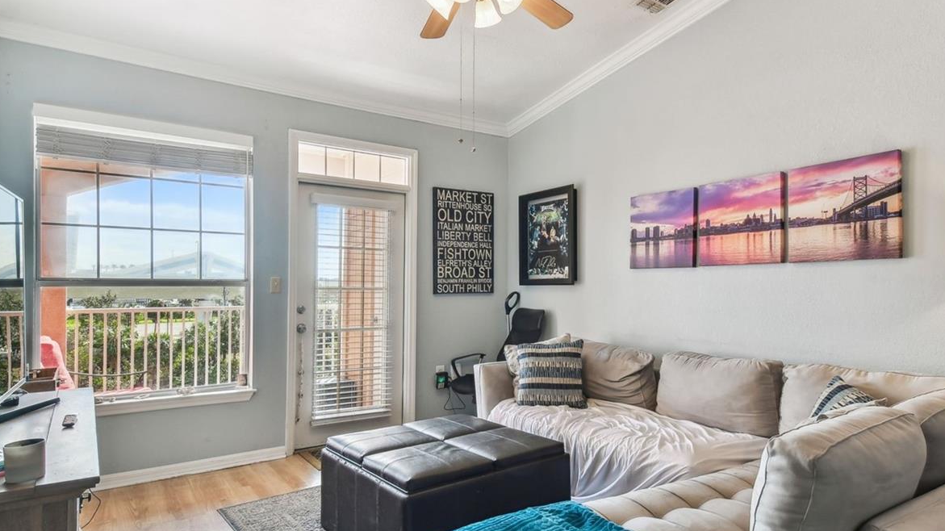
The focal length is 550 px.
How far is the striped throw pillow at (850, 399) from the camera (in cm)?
239.6
